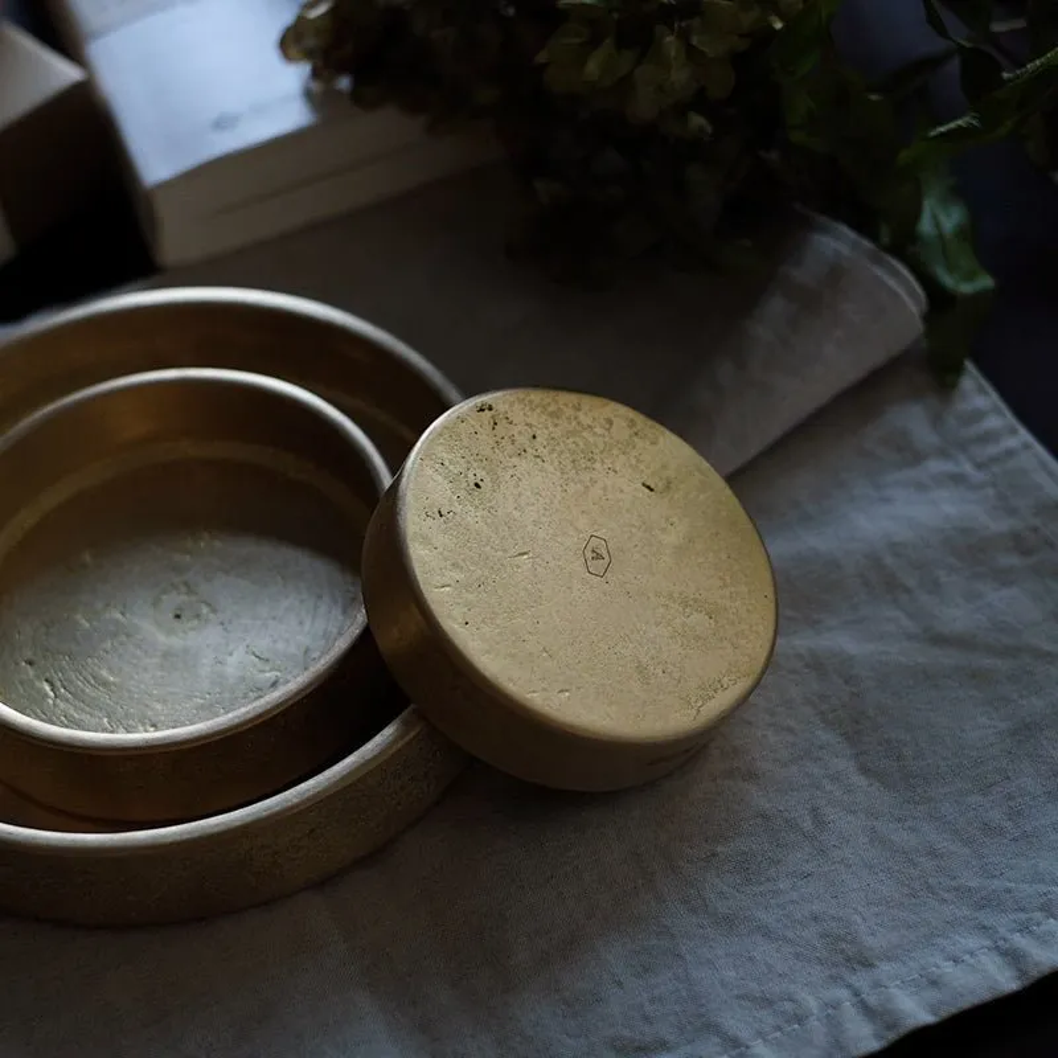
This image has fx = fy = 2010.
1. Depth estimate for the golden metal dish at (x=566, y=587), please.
About 55.8 centimetres
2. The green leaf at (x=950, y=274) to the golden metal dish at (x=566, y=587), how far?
About 20.9 centimetres
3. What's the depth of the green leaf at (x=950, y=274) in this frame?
About 68.2 centimetres
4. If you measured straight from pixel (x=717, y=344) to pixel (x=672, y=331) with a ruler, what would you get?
About 1.9 centimetres
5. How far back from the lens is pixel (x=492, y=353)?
About 70.0 centimetres
